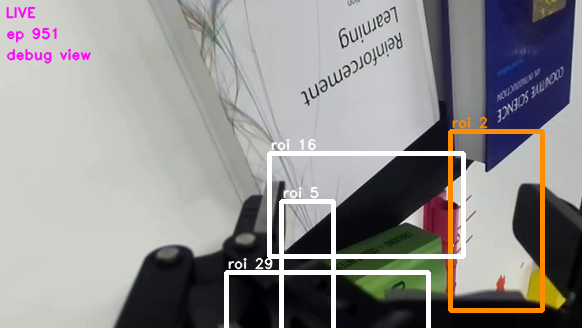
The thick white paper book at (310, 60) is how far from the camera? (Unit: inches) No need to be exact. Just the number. 10
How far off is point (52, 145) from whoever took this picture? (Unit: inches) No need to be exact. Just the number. 8
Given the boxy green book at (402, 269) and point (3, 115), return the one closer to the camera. point (3, 115)
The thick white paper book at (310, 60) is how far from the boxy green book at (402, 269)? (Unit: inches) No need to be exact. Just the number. 8
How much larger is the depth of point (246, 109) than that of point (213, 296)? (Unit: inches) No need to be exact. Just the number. 5
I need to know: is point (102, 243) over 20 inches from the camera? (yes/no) no
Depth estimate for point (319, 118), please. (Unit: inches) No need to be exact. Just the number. 11
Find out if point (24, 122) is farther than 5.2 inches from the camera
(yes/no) yes
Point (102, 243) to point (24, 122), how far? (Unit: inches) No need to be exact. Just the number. 3
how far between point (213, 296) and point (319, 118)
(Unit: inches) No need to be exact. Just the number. 7
